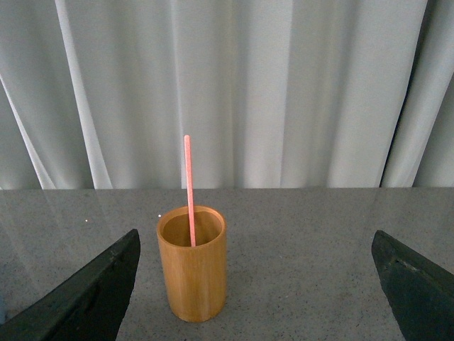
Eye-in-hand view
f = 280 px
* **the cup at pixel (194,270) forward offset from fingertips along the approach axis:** 14.8 centimeters.
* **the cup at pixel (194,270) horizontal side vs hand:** Left.
